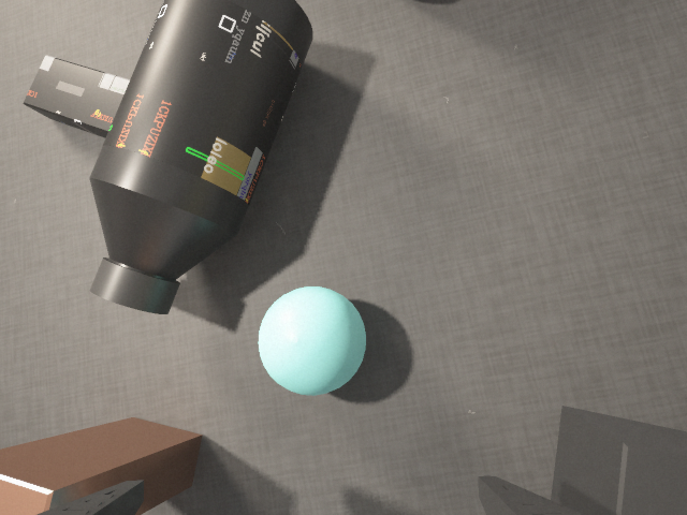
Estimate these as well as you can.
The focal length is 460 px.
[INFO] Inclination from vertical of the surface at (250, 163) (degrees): 4
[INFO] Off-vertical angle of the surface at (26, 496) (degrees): 90
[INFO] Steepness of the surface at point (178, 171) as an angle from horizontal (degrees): 35
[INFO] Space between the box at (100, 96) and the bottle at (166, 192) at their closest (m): 0.021
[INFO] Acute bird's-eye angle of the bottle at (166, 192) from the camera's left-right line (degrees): 70
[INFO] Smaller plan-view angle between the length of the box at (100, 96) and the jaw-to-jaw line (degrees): 23
